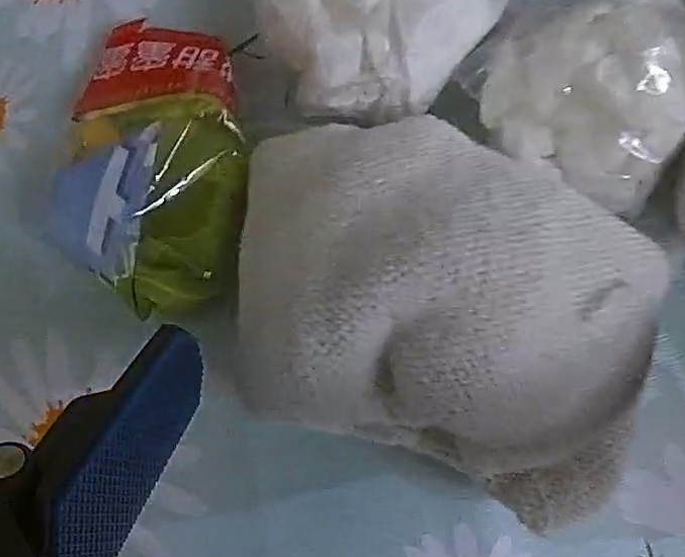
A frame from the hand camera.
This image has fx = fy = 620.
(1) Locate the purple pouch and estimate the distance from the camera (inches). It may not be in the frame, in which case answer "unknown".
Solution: unknown
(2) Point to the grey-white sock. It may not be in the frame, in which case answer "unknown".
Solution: (441, 283)
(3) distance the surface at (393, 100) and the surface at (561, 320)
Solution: 2.2in
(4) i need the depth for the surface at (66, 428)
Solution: 3.5in
